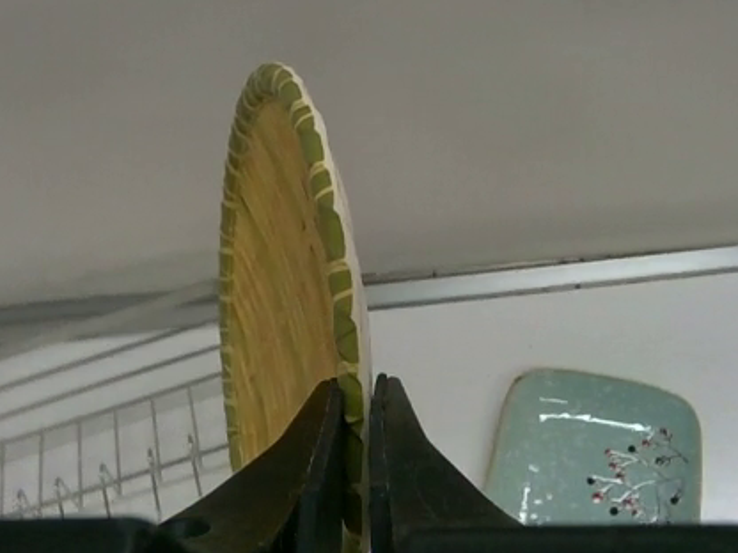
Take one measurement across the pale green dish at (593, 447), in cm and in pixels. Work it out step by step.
True size ~ 13.5 cm
Opposite edges: (495, 446), (699, 446)
Apparent size = 699 - 495 = 204 px
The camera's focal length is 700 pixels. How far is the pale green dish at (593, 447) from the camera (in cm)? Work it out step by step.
Depth = focal length * true size / apparent size = 700 * 13.5 / 204 = 46.3 cm
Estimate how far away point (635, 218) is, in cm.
56.9
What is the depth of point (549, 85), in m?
0.46
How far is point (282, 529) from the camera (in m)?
0.07
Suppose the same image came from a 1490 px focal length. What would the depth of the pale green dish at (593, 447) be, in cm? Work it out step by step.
Depth = focal length * true size / apparent size = 1490 * 13.5 / 204 = 98.6 cm
